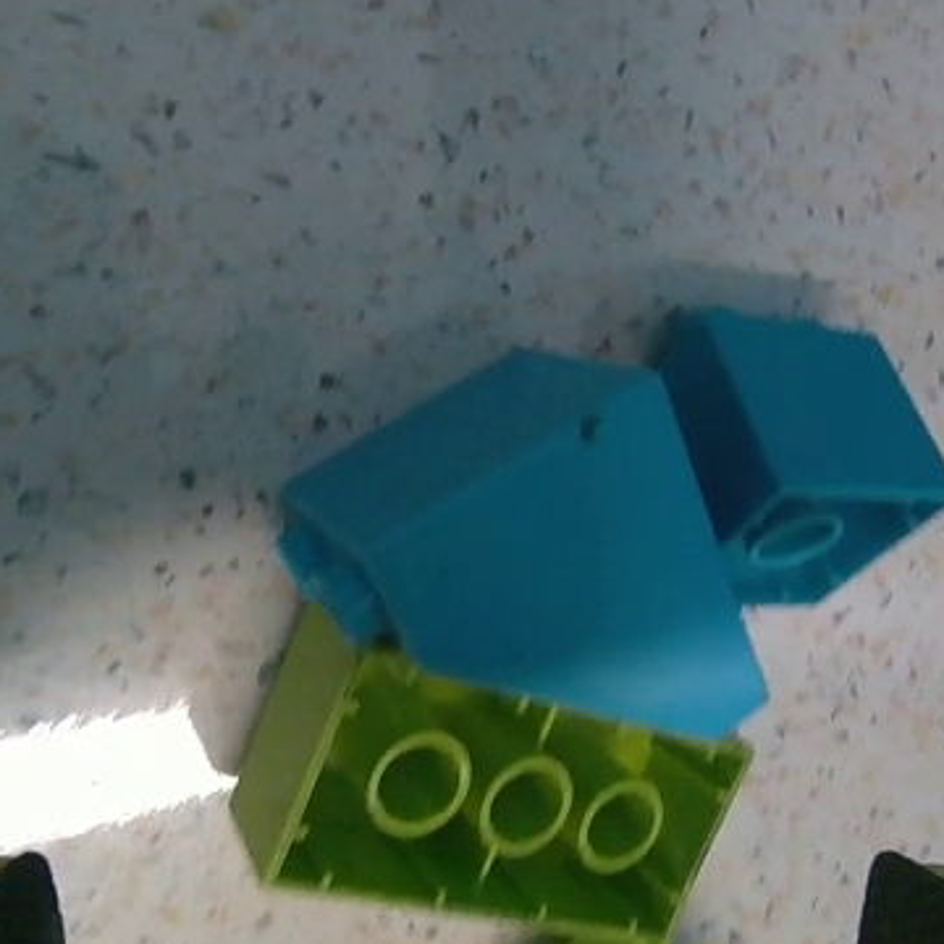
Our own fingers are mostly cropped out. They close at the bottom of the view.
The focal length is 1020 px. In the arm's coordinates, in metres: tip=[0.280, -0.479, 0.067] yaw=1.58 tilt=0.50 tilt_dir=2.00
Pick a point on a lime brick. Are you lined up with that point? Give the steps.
Lime brick: at (502, 806)
Where the gripper would land: (346, 768)
Offset right in the picture ≈ 0.023 m
Offset up in the picture ≈ -0.011 m
Picture right, in the arm's axes = (cos(yaw), sin(yaw)) = (cos(1.58), sin(1.58)) = (-0.009, 1.000)
Picture up, in the arm's axes = (-sin(yaw), cos(yaw)) = (-1.000, -0.009)
Move = offset right × picture right + offset up × picture up = 0.023 × (-0.009, 1.000) + (-0.011) × (-1.000, -0.009) = (0.011, 0.023) m
New position = tip + move = (0.280, -0.479) + (0.011, 0.023) = (0.291, -0.456) m
Distance to move = √(0.011² + 0.023²) = 0.025 m
Lined up (within 0.02 m)? 0.025 ≥ 0.02, so no
